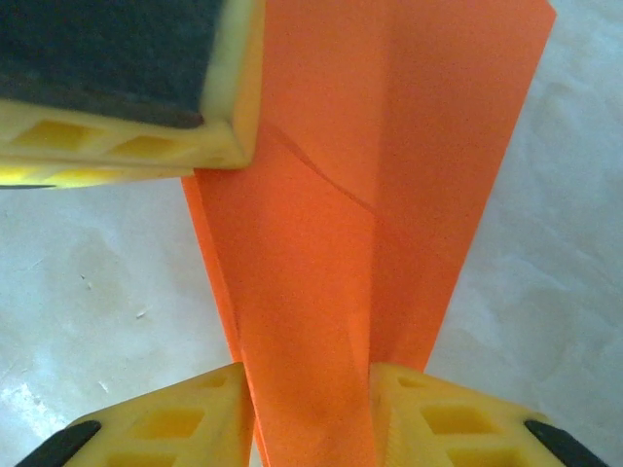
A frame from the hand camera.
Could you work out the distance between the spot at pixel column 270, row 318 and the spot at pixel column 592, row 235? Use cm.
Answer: 10.2 cm or so.
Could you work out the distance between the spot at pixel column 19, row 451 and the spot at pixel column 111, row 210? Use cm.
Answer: 6.6 cm or so.
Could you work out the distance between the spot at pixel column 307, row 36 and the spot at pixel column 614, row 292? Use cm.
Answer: 12.3 cm or so.
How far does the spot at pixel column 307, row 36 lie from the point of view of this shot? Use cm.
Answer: Maybe 12.1 cm.
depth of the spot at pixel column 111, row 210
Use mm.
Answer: Roughly 111 mm from the viewpoint.
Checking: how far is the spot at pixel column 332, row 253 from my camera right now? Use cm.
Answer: Depth: 10.7 cm.
